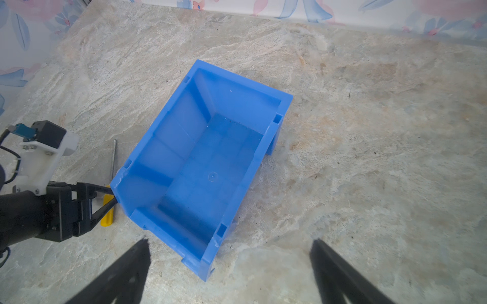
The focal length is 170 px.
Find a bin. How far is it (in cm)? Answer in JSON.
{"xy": [171, 126], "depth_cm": 25.3}
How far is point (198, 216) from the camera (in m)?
0.290
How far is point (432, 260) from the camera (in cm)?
23.0
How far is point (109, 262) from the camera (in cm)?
28.9
